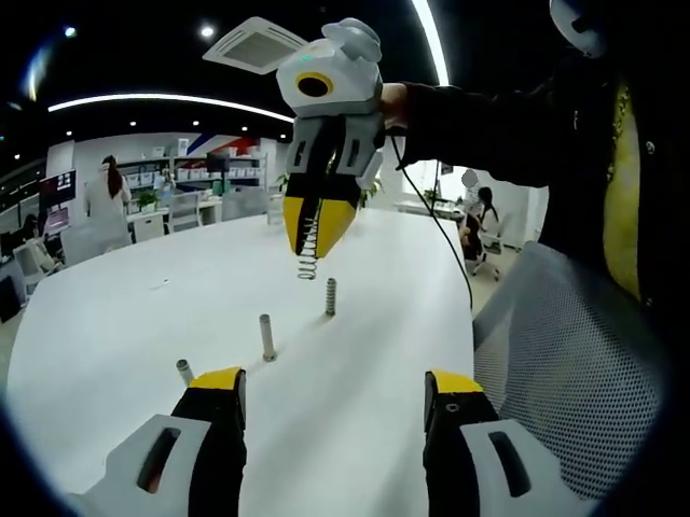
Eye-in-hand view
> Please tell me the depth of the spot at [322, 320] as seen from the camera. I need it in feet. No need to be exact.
1
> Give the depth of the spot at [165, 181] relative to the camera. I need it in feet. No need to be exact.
12
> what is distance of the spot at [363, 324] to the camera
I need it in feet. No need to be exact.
1
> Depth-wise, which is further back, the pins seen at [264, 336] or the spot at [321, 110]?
pins seen at [264, 336]
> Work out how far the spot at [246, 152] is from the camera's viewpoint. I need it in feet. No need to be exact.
18
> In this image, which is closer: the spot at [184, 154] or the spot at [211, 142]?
spot at [184, 154]
